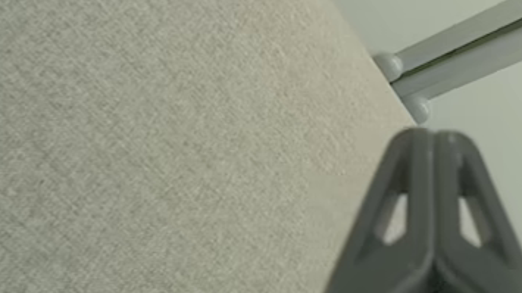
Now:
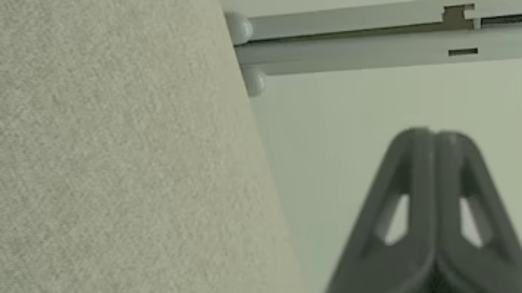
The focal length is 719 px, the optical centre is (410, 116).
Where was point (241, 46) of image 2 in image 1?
[396, 81]
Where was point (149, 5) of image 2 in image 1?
[304, 64]
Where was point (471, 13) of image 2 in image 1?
out of view
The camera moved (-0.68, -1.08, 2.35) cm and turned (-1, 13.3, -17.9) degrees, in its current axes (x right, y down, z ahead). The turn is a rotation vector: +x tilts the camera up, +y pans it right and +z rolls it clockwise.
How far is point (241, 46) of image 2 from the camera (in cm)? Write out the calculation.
In image 1: (396, 81)
Lens distortion: small
With the camera's turn undone = (396, 81) rotated by (1, -13.3, 17.9) degrees = (242, 38)
Parallax in y = 38 - 46 = -8 px, too small to triangulate
Estimated depth ≈ 85.6 cm
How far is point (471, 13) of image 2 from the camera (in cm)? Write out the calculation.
In image 1: out of view, so can't triangulate
Estimated depth ≈ 81.5 cm
